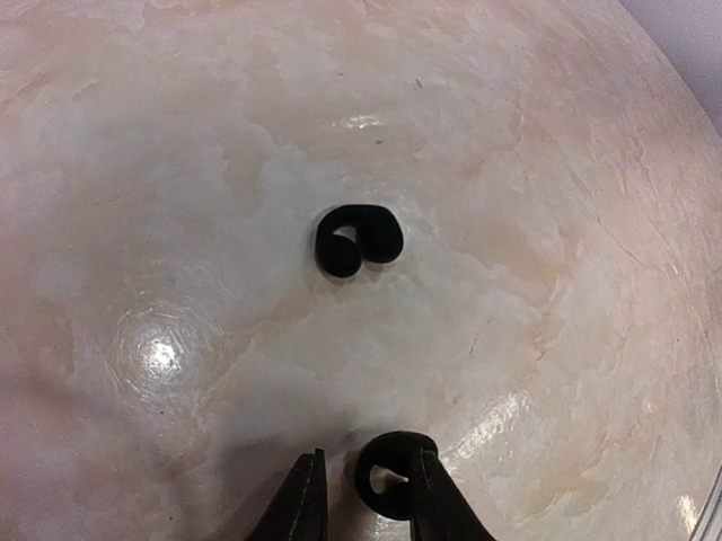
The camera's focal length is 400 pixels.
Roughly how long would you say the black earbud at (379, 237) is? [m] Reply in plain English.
Measured end to end, the black earbud at (379, 237) is approximately 0.027 metres.

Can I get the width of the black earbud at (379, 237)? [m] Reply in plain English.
The estimated width of the black earbud at (379, 237) is 0.017 metres.

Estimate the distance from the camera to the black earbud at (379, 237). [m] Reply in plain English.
The black earbud at (379, 237) lies at roughly 0.120 metres from the camera.

